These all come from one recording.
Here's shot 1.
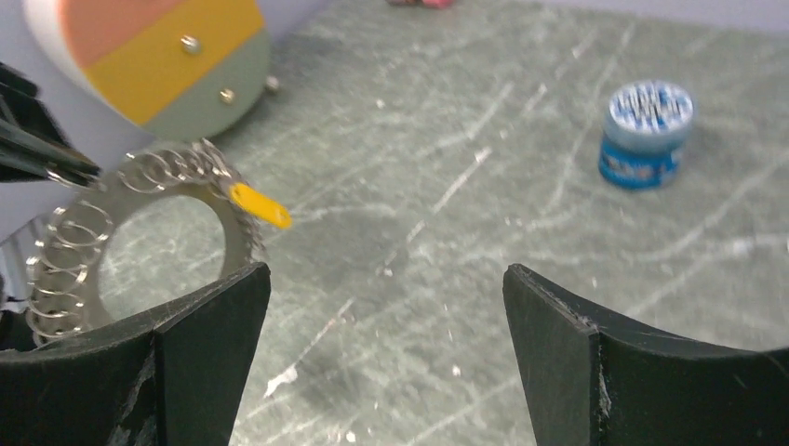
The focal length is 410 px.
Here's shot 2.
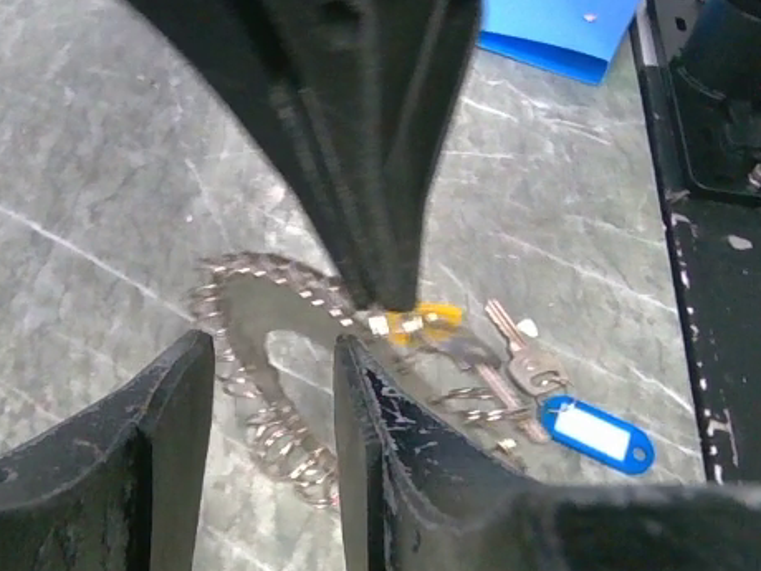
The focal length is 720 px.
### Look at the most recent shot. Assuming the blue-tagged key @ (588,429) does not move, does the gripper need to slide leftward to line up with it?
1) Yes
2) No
2)

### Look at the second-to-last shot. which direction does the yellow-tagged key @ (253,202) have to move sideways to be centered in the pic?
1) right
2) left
1)

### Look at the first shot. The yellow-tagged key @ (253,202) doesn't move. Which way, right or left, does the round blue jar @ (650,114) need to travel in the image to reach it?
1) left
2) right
1)

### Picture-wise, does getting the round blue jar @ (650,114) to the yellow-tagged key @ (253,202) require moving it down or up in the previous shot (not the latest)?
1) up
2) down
2)

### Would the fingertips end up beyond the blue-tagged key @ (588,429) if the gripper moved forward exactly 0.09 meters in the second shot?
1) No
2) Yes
2)

